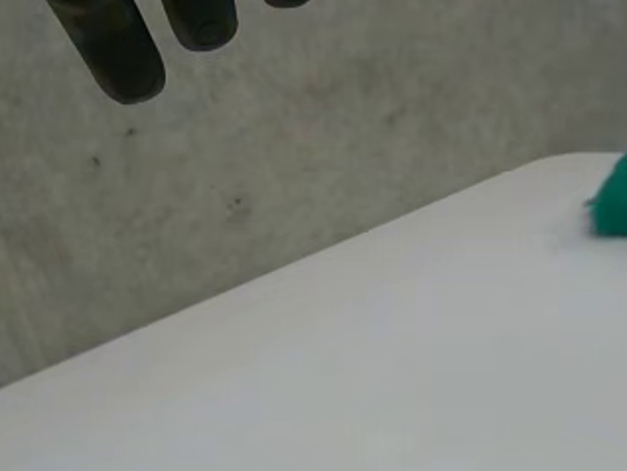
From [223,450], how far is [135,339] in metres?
0.270

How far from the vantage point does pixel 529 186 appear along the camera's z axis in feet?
2.762

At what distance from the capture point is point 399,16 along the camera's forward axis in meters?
0.843

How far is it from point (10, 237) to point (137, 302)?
0.387 ft

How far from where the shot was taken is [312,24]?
0.790 metres

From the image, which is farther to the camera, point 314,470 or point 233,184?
point 233,184

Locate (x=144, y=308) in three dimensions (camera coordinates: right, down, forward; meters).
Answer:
(-0.149, 0.067, 0.726)

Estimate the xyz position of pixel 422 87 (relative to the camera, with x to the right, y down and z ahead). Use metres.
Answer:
(0.124, -0.166, 0.870)

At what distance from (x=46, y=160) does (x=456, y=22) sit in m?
0.471

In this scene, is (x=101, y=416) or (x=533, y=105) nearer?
(x=101, y=416)

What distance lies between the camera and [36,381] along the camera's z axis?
658mm

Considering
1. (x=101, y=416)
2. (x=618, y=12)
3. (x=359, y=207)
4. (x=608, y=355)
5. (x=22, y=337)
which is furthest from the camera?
(x=618, y=12)

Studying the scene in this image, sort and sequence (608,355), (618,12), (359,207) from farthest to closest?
(618,12) > (359,207) > (608,355)

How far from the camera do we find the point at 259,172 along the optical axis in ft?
2.540

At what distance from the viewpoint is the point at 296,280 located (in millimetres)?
734

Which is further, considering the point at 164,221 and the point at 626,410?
the point at 164,221

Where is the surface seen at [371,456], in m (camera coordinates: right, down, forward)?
(0.030, 0.114, 0.395)

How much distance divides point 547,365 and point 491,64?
1.862 ft

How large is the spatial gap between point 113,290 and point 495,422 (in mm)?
419

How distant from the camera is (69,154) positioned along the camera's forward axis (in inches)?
26.90

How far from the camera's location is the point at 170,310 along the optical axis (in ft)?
2.426

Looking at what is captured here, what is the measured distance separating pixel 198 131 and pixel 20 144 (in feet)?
0.492

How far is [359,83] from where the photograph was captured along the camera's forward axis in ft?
2.708
